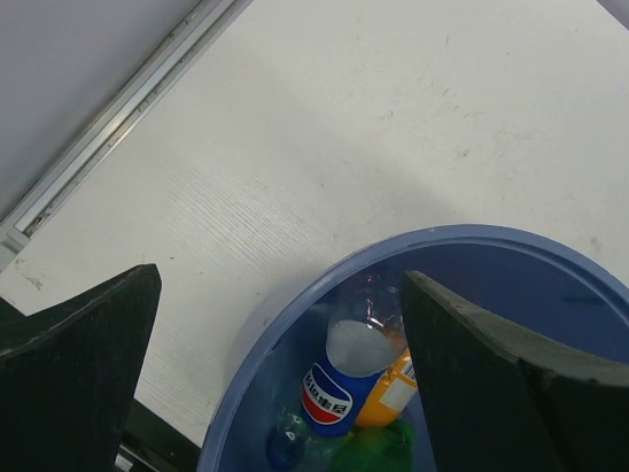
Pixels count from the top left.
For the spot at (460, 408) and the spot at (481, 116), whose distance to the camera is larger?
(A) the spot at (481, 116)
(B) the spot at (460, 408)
(A) the spot at (481, 116)

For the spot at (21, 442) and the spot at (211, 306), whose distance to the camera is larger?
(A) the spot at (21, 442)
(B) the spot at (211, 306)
(B) the spot at (211, 306)

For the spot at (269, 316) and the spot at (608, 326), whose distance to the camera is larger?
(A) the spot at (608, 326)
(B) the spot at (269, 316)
(B) the spot at (269, 316)

